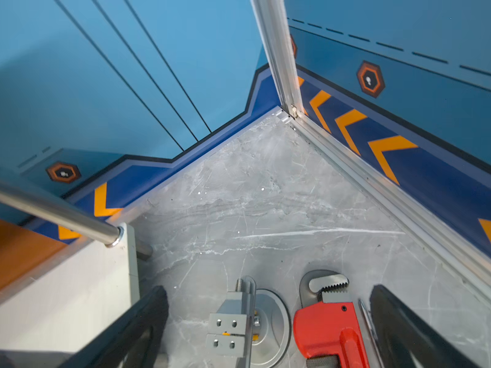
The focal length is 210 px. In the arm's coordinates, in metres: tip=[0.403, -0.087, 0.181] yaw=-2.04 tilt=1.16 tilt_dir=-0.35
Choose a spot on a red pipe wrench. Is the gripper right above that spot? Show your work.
Red pipe wrench: pixel (329, 328)
Spot straight below the gripper: (307, 328)
Offset right in the picture ≈ 0.021 m
Offset up in the picture ≈ -0.001 m
Picture right, in the arm's axes = (cos(yaw), sin(yaw)) = (cos(-2.04), sin(-2.04)) = (-0.452, -0.892)
Picture up, in the arm's axes = (-sin(yaw), cos(yaw)) = (0.892, -0.452)
Move = offset right × picture right + offset up × picture up = 0.021 × (-0.452, -0.892) + (-0.001) × (0.892, -0.452) = (-0.010, -0.018) m
Target = tip + move = (0.403, -0.087) + (-0.010, -0.018) = (0.393, -0.105) m
Length of the move = √((-0.010)² + (-0.018)²) = 0.021 m
Lined up (within 0.02 m)? 0.021 ≥ 0.02, so no
